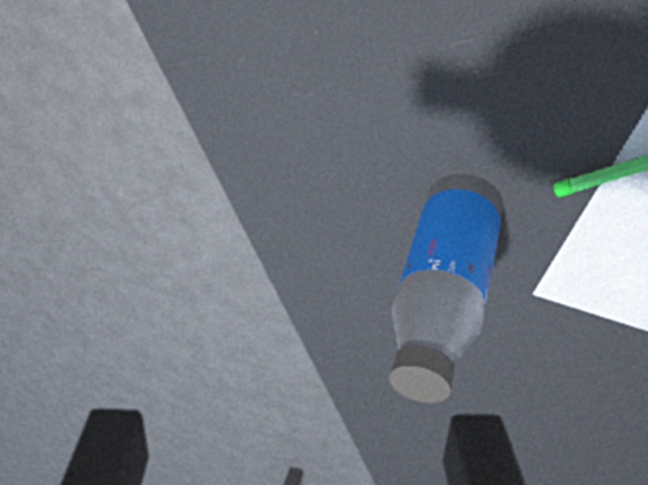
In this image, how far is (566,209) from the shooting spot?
37.4cm

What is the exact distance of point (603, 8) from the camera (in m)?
0.291

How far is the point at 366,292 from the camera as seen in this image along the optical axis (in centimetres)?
48.4

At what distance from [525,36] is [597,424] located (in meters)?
0.345

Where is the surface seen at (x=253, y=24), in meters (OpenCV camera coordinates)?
(-0.040, -0.124, 0.352)

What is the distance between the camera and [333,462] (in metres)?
2.484

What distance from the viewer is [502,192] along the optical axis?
14.94 inches

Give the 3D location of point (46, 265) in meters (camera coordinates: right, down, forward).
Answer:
(-0.963, 0.083, 2.119)

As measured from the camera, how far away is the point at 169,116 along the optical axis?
1.462 meters

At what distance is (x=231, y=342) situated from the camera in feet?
6.839

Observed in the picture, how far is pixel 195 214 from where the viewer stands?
5.511 feet

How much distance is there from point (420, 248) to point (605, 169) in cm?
10.9
